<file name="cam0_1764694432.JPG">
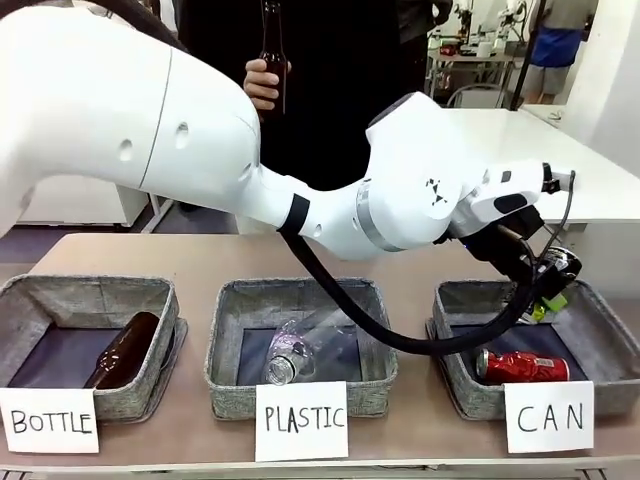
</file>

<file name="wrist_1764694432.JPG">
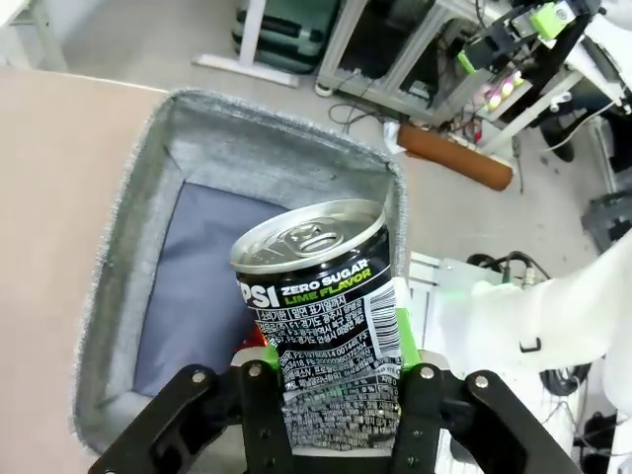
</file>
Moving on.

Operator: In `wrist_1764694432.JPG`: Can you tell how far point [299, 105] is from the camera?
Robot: 117.9 cm
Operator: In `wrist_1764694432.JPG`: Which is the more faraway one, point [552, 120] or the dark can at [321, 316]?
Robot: point [552, 120]
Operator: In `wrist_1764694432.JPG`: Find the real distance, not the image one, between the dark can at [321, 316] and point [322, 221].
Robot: 3.0 cm
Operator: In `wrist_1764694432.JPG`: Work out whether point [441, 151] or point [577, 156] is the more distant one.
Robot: point [577, 156]
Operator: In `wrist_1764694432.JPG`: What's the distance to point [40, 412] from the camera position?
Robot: 24.0 cm
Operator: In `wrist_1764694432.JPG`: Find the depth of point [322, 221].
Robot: 11.3 cm
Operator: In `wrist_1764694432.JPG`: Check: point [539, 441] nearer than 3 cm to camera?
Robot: no
